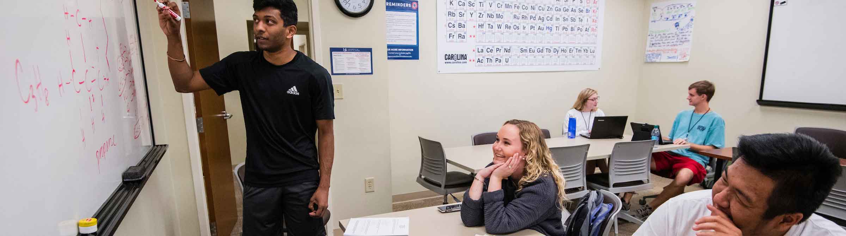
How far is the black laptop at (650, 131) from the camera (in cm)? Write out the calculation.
Edges: (632, 137), (671, 142)
True size: about 34.9 cm
Apparent size = sqrt((671 - 632)^2 + (142 - 137)^2) = 39 px
Focal length: about 380 px
Depth = focal length * true size / apparent size = 380 * 34.9 / 39 = 340.1 cm
